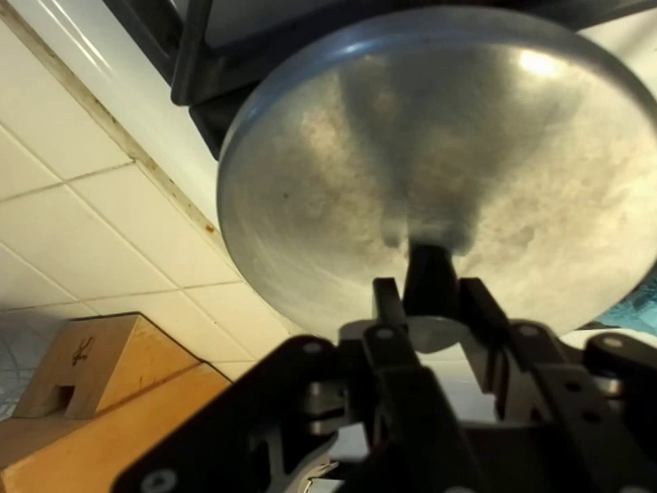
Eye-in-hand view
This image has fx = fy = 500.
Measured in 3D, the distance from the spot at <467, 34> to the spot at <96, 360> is 380 mm.
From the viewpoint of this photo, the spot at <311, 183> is 160 mm away.
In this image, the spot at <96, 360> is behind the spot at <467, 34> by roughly 279 mm.
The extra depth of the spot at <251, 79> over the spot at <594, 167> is 79 mm.
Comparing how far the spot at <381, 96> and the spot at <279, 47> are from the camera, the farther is the spot at <279, 47>.
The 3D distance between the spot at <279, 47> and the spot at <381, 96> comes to 95 mm.
